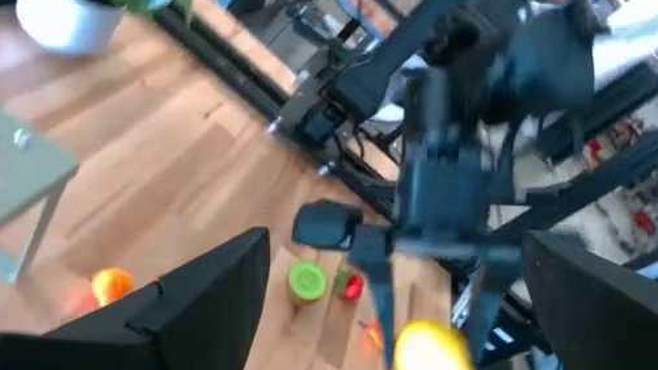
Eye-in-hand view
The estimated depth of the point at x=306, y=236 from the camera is 281 mm.
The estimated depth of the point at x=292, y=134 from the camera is 681 mm.
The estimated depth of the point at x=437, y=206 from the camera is 271 mm.
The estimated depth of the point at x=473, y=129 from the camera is 275 mm.
